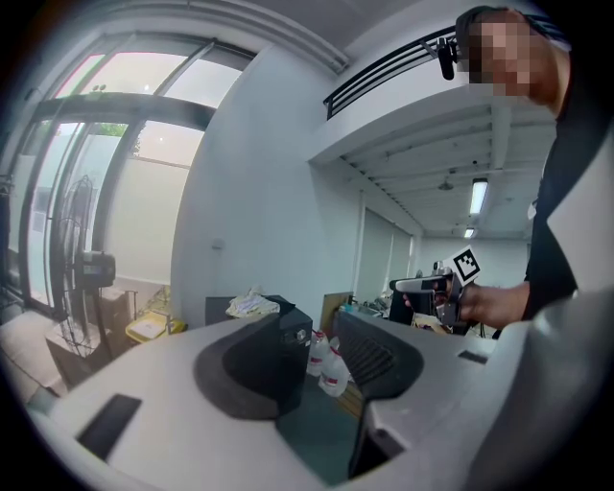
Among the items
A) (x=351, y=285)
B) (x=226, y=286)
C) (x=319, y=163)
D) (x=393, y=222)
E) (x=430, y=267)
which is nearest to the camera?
(x=226, y=286)

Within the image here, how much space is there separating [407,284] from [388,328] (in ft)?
0.852

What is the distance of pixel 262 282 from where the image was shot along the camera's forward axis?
1388 mm

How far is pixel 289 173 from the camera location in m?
1.520

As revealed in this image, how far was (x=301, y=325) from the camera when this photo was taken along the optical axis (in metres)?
0.774

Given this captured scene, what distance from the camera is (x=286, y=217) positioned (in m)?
1.526

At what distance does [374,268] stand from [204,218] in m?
3.277

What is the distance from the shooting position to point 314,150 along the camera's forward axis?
1570 millimetres

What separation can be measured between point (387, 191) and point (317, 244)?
2.104 metres

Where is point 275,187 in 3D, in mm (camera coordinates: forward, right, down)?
(1435, -326, -605)

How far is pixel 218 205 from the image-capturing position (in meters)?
1.126

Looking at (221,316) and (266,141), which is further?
(266,141)

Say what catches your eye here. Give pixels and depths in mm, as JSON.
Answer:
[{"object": "machine", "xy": [293, 327], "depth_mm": 738}]

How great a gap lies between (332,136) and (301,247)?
1290 mm

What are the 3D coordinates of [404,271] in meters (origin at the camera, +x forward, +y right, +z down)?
(4.483, 3.426, 0.945)

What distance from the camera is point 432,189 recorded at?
209.3cm

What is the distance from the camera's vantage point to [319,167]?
177.9 cm

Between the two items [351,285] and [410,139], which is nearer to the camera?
[410,139]
